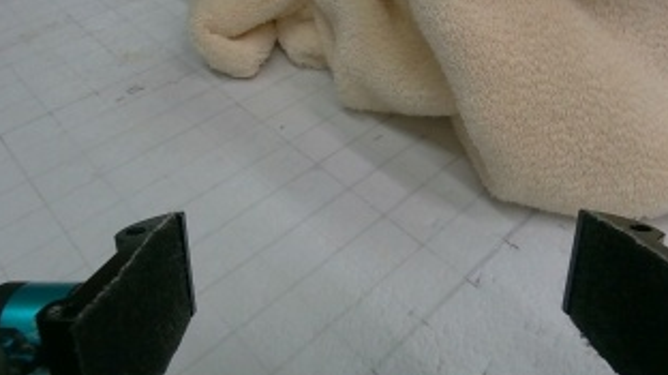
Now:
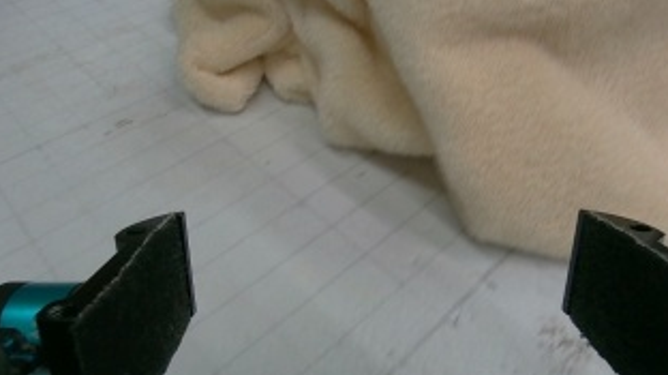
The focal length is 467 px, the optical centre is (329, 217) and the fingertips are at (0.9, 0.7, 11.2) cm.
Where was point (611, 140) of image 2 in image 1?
[640, 94]
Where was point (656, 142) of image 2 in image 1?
out of view
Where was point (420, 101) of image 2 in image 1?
[441, 55]
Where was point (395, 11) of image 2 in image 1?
out of view
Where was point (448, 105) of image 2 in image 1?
[470, 57]
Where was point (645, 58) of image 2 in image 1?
out of view
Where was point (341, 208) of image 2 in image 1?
[358, 171]
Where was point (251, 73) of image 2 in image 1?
[264, 38]
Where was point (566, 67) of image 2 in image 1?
[594, 17]
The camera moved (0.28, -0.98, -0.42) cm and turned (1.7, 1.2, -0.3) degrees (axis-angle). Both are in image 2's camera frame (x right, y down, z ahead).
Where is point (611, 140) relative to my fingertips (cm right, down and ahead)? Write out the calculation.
Same point in image 1: (640, 94)
Lens distortion: small
Without the rotation = (640, 94) rotated by (-1.7, -1.2, 0.3) degrees = (624, 112)
Shift in y = 112 - 140 = -28 px
Pixels from centre = 112 - 217 = -105 px
Depth = (focal length × move down - pixels from centre × move ahead) / shift = (467 × (-0.98) - (-105) × (-0.42)) / (-28) = (-457.66 - 44.1) / (-28) = -501.76 / (-28) = 17.9 cm
Right of the camera = (x - centre x) × depth / focal length = (611 - 329) × 17.9 / 467 = 10.8 cm
Down from the camera = (y - centre y) × depth / focal length = (140 - 217) × 17.9 / 467 = -3.0 cm
Offset = (right, down, depth) - fingertips = (10.8, -3.0, 17.9) - (0.9, 0.7, 11.2) = (9.9, -3.7, 6.7) cm
Between the fingers? no
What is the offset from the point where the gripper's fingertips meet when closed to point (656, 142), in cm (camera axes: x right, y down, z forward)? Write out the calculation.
Same point in image 1: out of view, so can't triangulate
Depth by eye ≈ 19.0 cm
Right of the camera ≈ 13.5 cm
Down from the camera ≈ -3.1 cm
Offset = (right, down, depth) - fingertips = (13.5, -3.1, 19.0) - (0.9, 0.7, 11.2) = (12.6, -3.8, 7.8) cm
Between the fingers? no
